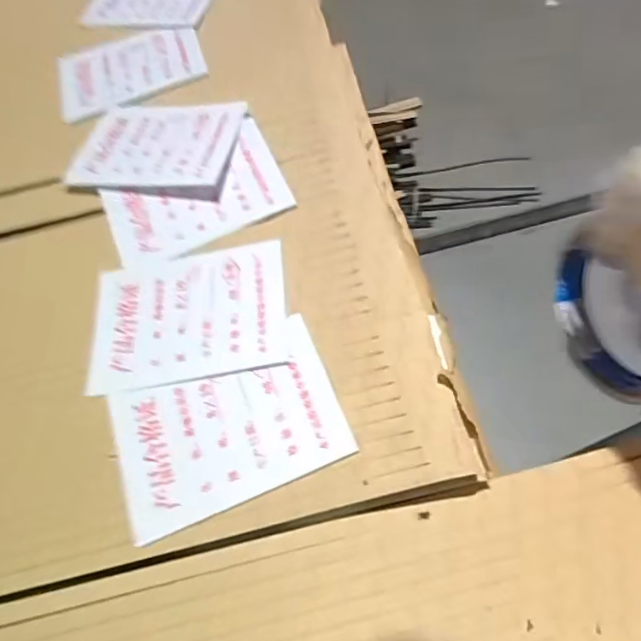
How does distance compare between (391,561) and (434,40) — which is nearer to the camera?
(391,561)

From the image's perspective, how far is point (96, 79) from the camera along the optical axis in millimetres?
394

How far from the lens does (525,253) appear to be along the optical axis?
4.685ft

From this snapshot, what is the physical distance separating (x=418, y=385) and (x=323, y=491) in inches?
2.52

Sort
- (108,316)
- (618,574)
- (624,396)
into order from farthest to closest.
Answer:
1. (108,316)
2. (624,396)
3. (618,574)

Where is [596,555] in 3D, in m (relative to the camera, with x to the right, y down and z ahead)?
(0.117, 0.099, 0.229)

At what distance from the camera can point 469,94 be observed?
7.376 ft

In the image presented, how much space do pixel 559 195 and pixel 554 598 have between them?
1452mm

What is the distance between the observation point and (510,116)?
226.6cm

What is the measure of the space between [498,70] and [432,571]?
2.374m

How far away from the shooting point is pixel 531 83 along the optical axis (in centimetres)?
223.2

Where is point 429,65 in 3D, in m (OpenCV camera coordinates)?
(0.441, -1.032, 2.195)

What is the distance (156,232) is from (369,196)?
0.126 metres

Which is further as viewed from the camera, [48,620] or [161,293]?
[161,293]

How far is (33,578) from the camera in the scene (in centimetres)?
24.0

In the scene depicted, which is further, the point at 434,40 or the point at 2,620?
the point at 434,40

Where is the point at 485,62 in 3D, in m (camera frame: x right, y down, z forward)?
(0.661, -1.036, 2.182)

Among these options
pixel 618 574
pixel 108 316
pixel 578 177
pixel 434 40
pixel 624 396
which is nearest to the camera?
pixel 618 574

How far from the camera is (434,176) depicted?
1582mm

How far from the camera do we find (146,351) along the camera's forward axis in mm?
282

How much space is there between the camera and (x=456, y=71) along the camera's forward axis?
219.5 cm

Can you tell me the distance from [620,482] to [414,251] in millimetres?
146

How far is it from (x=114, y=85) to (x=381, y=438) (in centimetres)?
31.8
